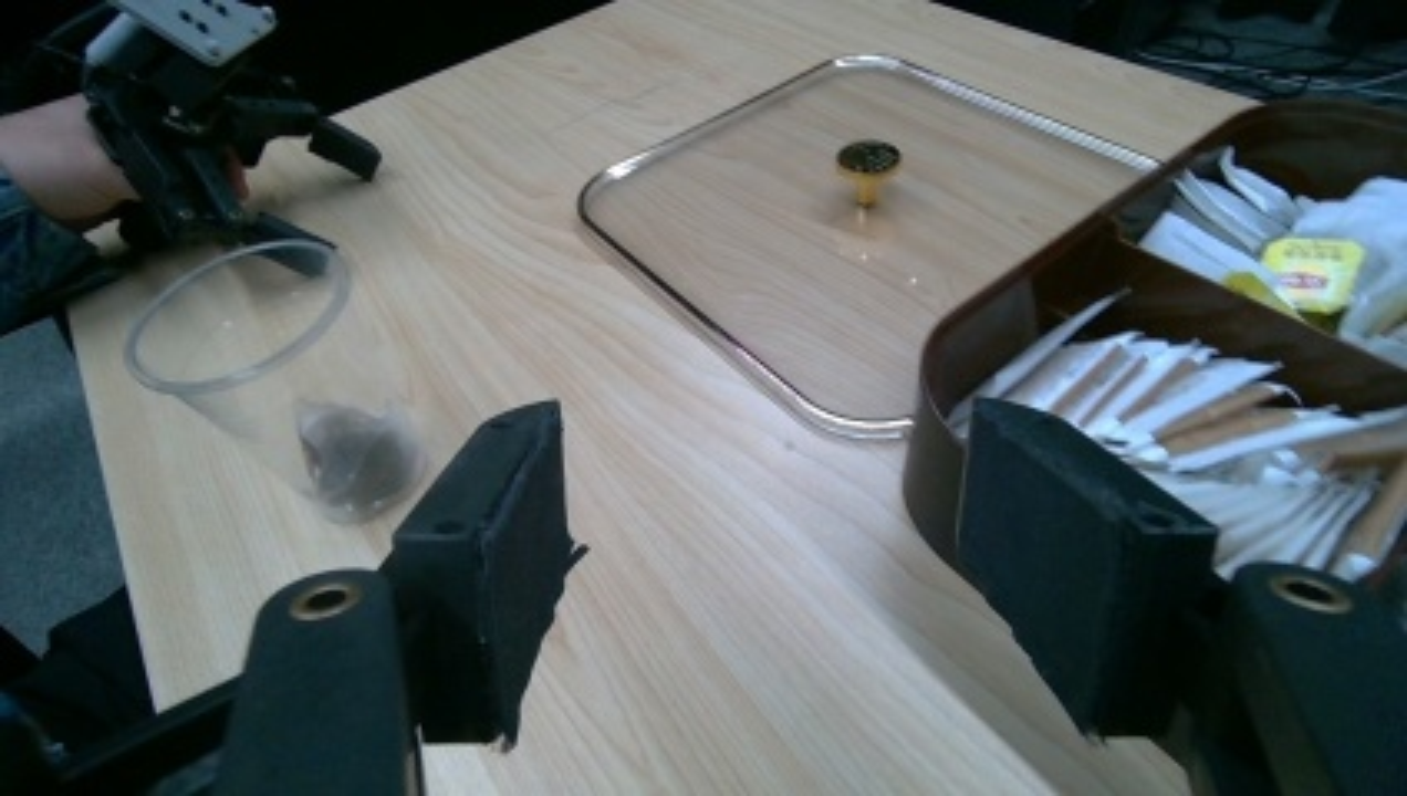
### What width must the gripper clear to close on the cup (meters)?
0.059 m.

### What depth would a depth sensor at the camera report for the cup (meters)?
0.225 m.

